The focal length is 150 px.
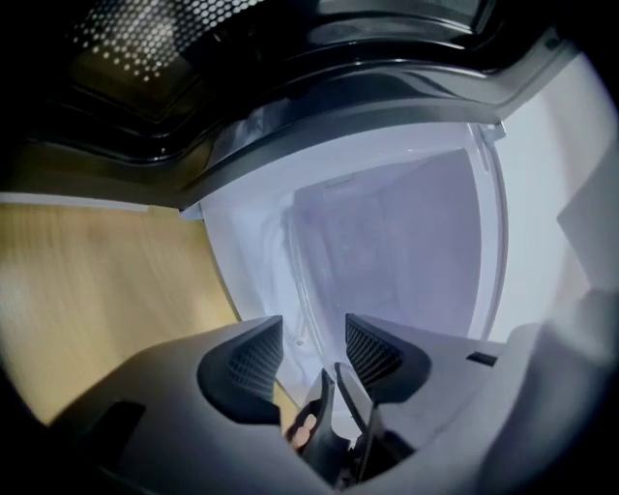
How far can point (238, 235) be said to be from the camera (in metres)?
0.105

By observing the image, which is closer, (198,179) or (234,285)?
(198,179)

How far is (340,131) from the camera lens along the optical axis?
0.060 metres

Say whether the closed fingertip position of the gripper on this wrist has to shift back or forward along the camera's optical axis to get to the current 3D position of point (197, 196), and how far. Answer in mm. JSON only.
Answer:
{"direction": "back", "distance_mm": 30}

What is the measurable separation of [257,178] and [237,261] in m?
0.064

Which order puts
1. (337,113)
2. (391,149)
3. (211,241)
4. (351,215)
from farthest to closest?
(351,215) > (211,241) > (391,149) > (337,113)

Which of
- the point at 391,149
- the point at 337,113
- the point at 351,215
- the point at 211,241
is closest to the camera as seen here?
the point at 337,113

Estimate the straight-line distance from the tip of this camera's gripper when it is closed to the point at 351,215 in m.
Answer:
0.273

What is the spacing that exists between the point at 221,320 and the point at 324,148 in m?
0.165

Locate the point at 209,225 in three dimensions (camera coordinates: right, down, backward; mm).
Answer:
(-83, -16, -103)

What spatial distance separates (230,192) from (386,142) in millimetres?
107

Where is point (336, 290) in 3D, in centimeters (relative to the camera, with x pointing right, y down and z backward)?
(6.3, 11.7, -36.4)

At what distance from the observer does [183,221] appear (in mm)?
98

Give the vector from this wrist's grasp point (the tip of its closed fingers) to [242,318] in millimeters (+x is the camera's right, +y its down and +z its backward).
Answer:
(-70, 12, -6)

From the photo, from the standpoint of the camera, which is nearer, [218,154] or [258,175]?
[218,154]

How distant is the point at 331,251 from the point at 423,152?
11.44 inches

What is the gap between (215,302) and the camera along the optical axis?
4.65 inches

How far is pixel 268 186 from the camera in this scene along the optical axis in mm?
93

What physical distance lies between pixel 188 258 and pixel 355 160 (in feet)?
0.483

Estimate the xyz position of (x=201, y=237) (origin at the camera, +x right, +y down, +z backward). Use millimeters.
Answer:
(-102, -7, -117)

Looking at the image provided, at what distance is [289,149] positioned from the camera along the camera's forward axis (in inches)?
2.62

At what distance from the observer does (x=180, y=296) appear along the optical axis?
0.284 ft

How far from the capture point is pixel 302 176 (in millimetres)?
91

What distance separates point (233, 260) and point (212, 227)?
3.2 centimetres

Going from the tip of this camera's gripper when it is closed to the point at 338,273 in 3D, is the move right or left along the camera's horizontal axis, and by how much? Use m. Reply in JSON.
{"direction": "right", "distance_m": 0.061}

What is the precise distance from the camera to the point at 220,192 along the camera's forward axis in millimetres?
91
